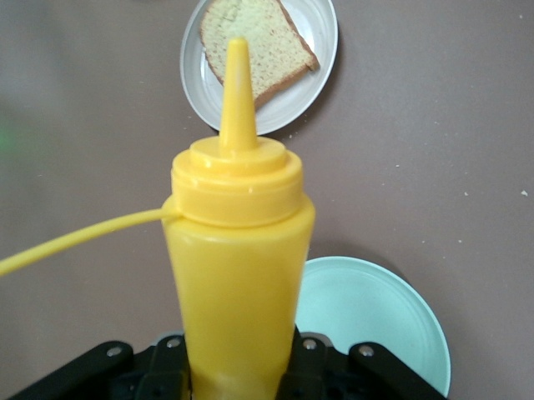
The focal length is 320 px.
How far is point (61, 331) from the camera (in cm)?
53.6
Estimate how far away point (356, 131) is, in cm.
35.0
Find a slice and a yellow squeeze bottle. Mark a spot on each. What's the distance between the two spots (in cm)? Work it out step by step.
Slice: at (282, 57), depth: about 35.9 cm
Yellow squeeze bottle: at (238, 239), depth: about 8.0 cm
Difference in the image plane: about 17.1 cm
Depth difference = 35.9 - 8.0 = 27.9 cm
Straight-line distance = sqrt(difference in the image plane^2 + depth difference^2) = sqrt(17.1^2 + 27.9^2) = 32.7 cm
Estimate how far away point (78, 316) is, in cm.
52.1
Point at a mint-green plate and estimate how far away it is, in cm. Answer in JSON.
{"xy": [355, 302], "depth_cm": 34.5}
